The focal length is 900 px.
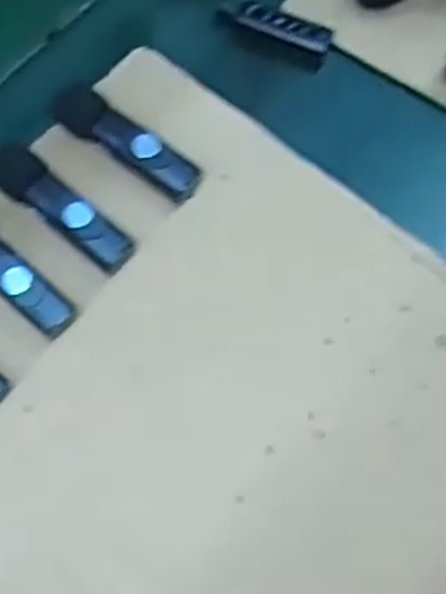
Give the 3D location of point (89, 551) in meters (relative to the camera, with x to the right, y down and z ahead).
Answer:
(-0.045, 0.085, 0.300)

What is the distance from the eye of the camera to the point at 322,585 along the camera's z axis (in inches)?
11.70

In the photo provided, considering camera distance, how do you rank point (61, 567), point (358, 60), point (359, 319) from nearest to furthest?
point (61, 567) → point (359, 319) → point (358, 60)

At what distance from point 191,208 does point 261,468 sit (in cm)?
10.1

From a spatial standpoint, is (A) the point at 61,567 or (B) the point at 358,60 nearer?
(A) the point at 61,567

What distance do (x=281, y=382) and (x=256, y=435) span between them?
2.1 cm

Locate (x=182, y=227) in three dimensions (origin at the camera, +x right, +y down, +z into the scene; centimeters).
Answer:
(-1.6, -2.6, 34.1)

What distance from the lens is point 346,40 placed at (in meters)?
0.425

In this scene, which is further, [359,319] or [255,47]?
[255,47]

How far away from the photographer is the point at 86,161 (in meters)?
0.347

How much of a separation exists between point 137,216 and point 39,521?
117 millimetres

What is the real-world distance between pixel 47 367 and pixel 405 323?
12.8cm

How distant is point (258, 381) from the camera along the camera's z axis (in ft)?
1.052

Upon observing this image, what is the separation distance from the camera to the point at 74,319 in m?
0.325

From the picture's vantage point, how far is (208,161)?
0.349 meters

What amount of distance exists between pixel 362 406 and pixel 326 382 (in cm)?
1.5

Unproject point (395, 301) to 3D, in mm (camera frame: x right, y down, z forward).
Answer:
(62, 1, 330)

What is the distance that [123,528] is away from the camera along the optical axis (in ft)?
0.992

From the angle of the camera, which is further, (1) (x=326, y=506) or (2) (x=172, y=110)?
(2) (x=172, y=110)

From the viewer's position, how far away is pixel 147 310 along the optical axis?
12.95 inches

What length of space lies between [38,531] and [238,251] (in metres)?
0.124

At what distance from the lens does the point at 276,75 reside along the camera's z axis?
42.4 cm

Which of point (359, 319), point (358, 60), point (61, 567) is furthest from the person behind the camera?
point (358, 60)
